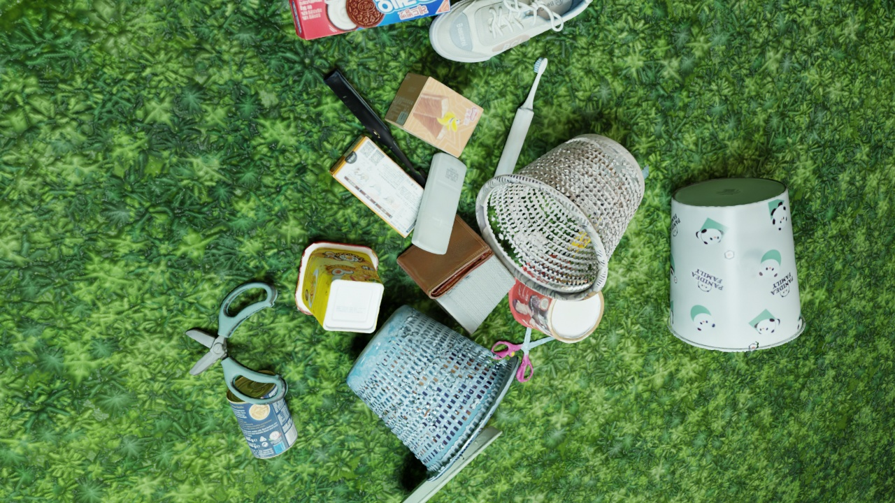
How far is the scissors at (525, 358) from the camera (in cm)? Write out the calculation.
Opposite edges: (548, 336), (520, 382)
Actual span across the view ≈ 9.6 cm
Span in pixels = √((548 - 520)² + (382 - 336)²) = 54 px
Focal length ≈ 640 px
Distance from the camera = focal length · actual span / span in pixels = 640 · 9.6 / 54 = 113.8 cm
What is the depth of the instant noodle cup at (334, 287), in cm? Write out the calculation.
Opposite edges: (337, 243), (337, 331)
Actual span across the view ≈ 12.7 cm
Span in pixels = 331 - 243 = 88 px
Distance from the camera = focal length · actual span / span in pixels = 640 · 12.7 / 88 = 92.4 cm
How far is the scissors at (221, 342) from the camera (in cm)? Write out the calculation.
Opposite edges: (249, 282), (249, 403)
Actual span across the view ≈ 17.3 cm
Span in pixels = 403 - 282 = 121 px
Distance from the camera = focal length · actual span / span in pixels = 640 · 17.3 / 121 = 91.5 cm
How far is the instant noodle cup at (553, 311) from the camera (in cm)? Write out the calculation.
Opposite edges: (508, 298), (603, 313)
Actual span across the view ≈ 16.2 cm
Span in pixels = √((603 - 508)² + (313 - 298)²) = 96 px
Distance from the camera = focal length · actual span / span in pixels = 640 · 16.2 / 96 = 108.0 cm
